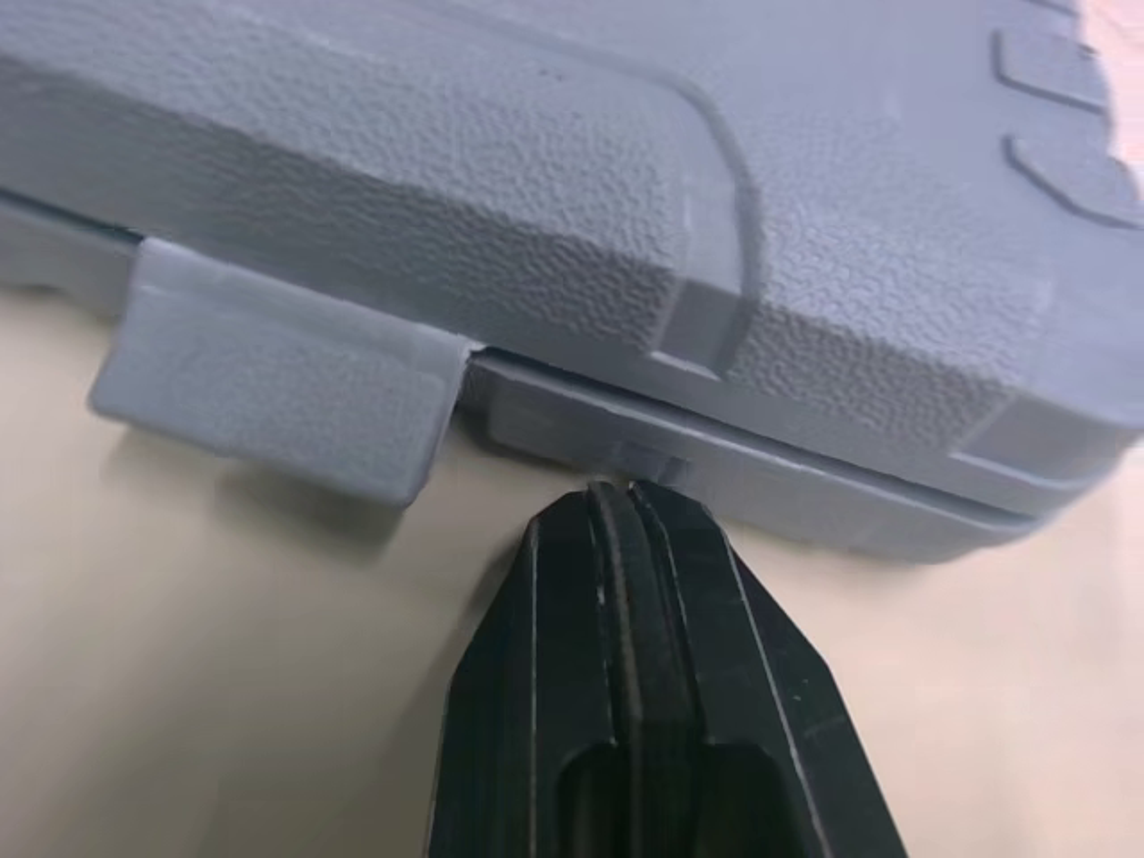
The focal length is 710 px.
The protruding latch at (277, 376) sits 7.4 centimeters from the camera.
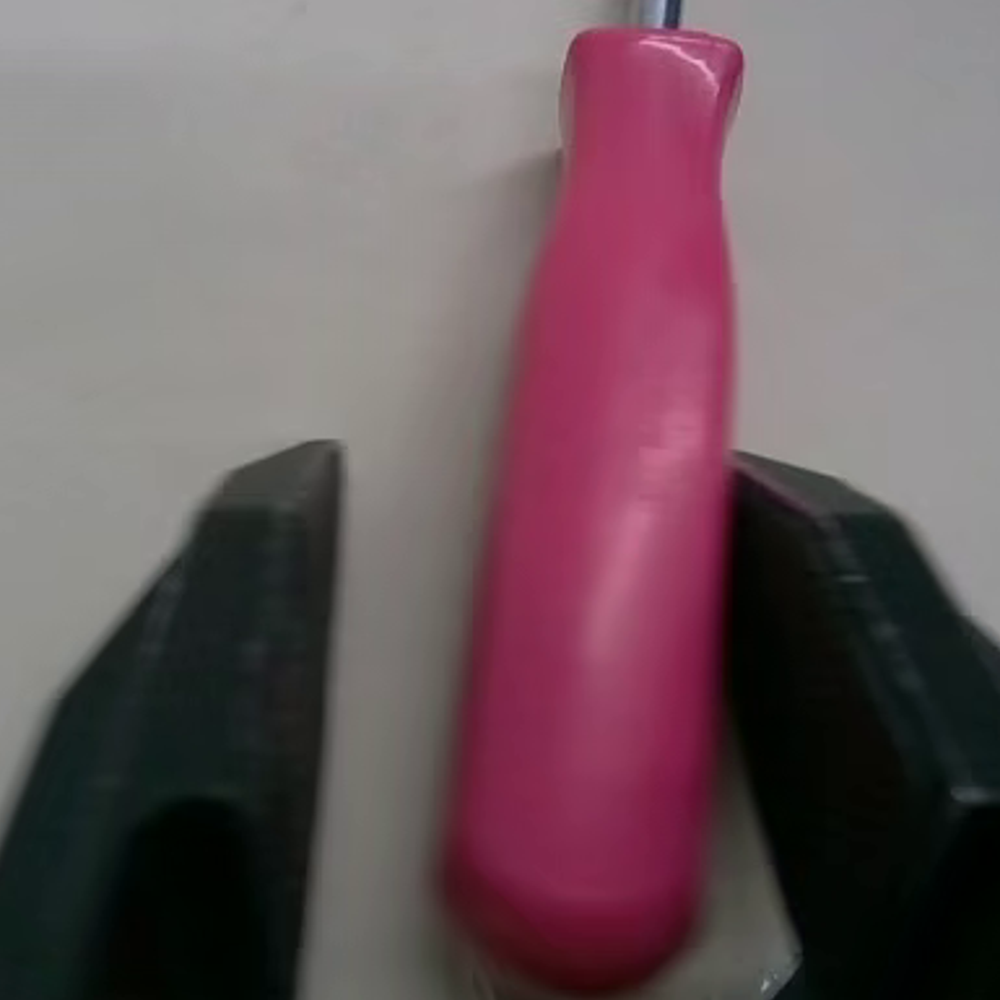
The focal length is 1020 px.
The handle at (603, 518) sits 8.3 centimeters from the camera.
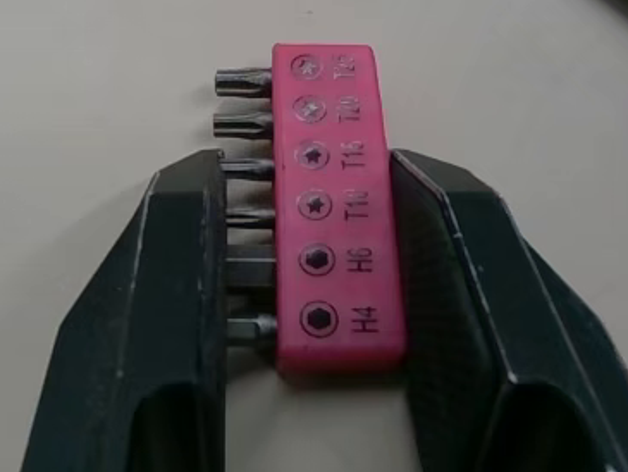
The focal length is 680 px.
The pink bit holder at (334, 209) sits 9.0 centimeters from the camera.
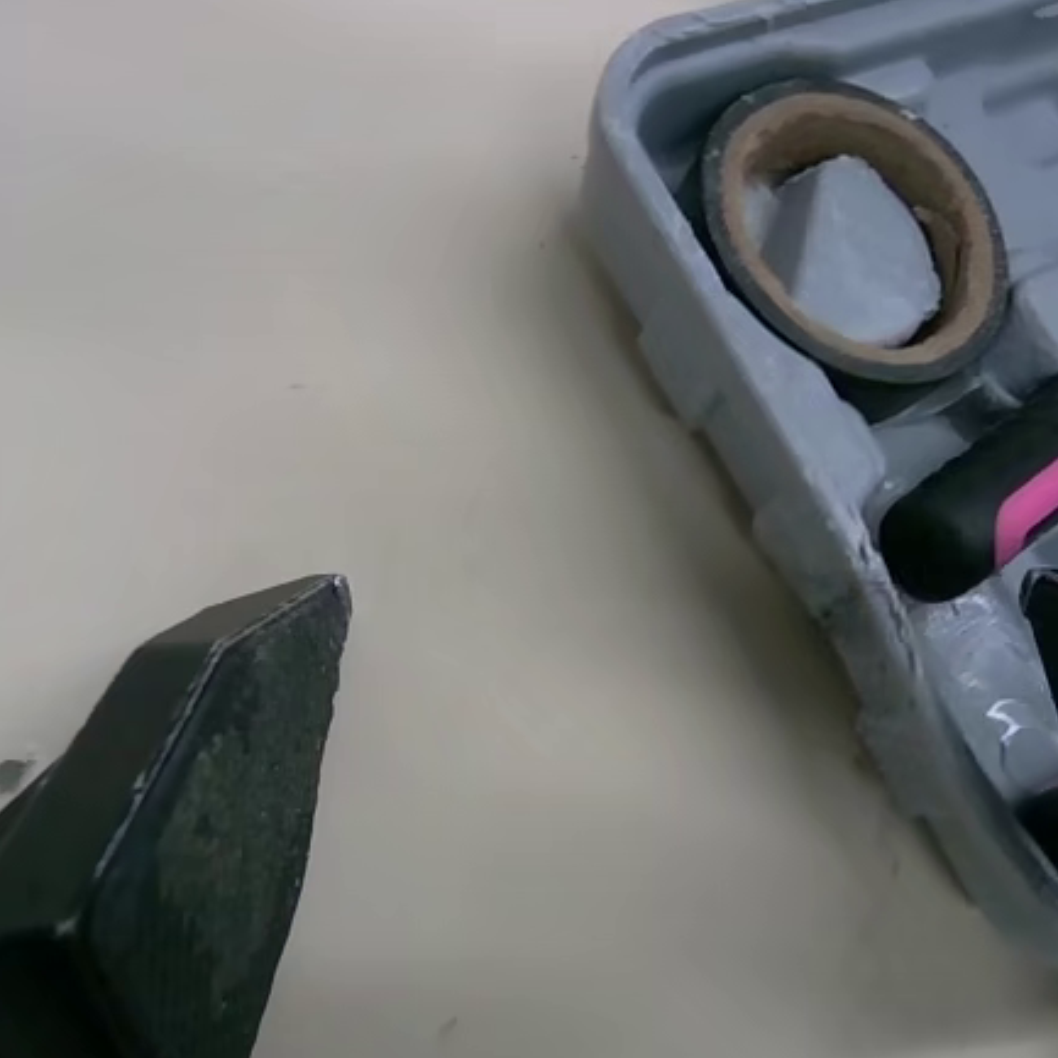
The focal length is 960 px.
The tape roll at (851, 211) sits 11.2 centimeters from the camera.
